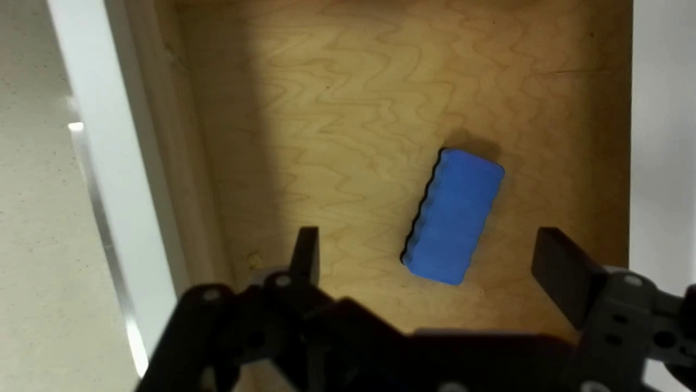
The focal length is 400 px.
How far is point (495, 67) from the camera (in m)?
0.333
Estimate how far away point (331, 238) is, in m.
0.327
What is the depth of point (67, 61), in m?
0.154
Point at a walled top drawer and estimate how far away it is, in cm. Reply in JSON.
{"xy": [348, 109], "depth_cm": 31.1}
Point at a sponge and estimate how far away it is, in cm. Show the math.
Position in the image: (452, 218)
Edge pixels: (428, 279), (474, 155)
Span in the image = √((474 - 428)² + (279 - 155)²) = 132 px
True span ≈ 10.7 cm
Depth = focal length × true span / span in the image = 400 × 10.7 / 132 = 32.4 cm
